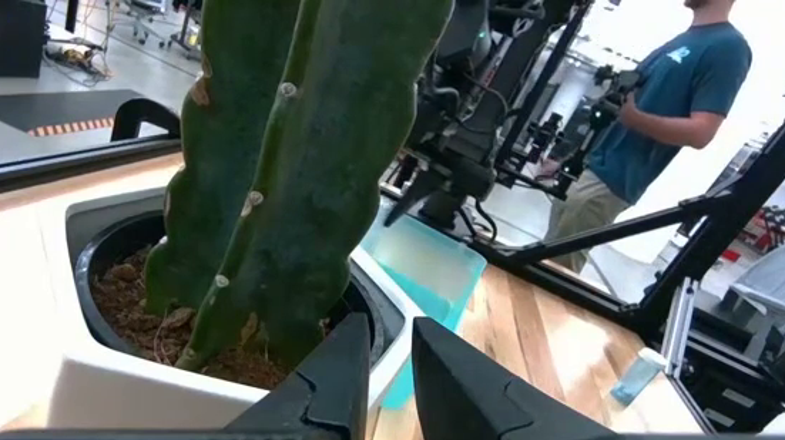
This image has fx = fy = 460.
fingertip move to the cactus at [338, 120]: Left: 15 millimeters / up: 48 millimeters / forward: 46 millimeters
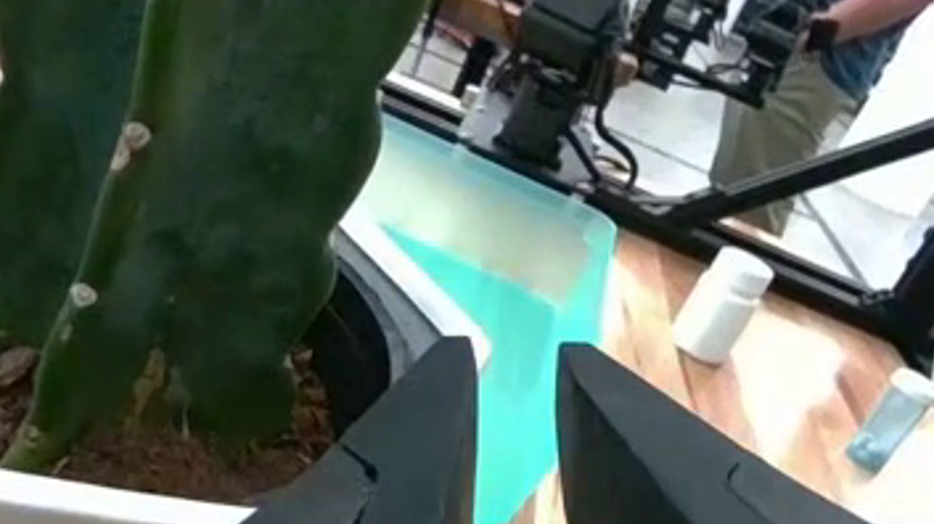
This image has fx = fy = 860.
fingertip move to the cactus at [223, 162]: Left: 48 millimeters / up: 18 millimeters / forward: 43 millimeters
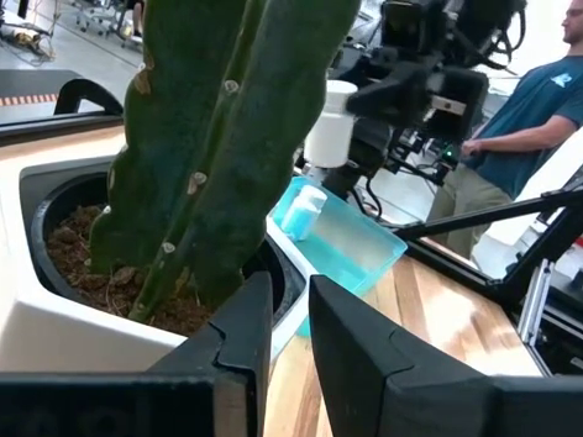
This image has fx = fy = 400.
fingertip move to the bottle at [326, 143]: Right: 50 millimeters / up: 2 millimeters / forward: 264 millimeters
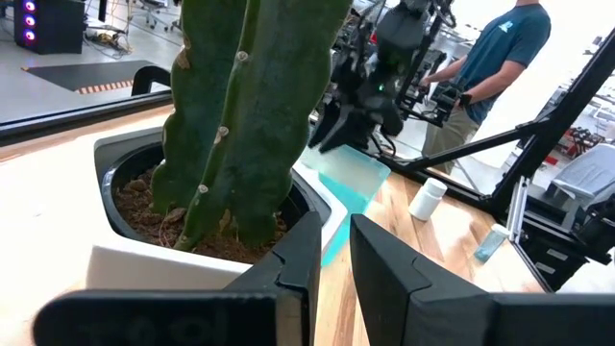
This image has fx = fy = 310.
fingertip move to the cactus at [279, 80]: Left: 24 millimeters / up: 48 millimeters / forward: 44 millimeters
